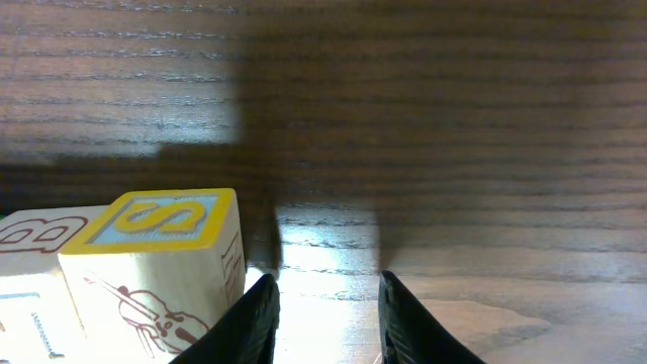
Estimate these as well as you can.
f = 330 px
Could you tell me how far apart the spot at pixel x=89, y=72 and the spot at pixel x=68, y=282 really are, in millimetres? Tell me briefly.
I'd say 49 millimetres.
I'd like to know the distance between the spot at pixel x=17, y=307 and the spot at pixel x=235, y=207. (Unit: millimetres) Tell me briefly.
Somewhere around 52 millimetres.
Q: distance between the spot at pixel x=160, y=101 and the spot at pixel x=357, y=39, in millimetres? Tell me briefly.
Roughly 51 millimetres.
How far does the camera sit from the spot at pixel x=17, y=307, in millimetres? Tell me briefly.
It's roughly 73 millimetres from the lens.
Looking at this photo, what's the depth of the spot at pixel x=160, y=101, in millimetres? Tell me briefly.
I'd estimate 81 millimetres.
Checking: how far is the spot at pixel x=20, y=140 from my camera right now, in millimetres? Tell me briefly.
The spot at pixel x=20, y=140 sits about 83 millimetres away.
